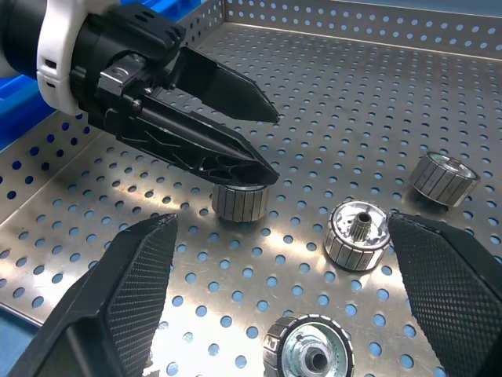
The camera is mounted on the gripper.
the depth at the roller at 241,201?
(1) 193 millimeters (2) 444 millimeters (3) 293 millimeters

1

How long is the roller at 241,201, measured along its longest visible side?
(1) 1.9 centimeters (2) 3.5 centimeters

2

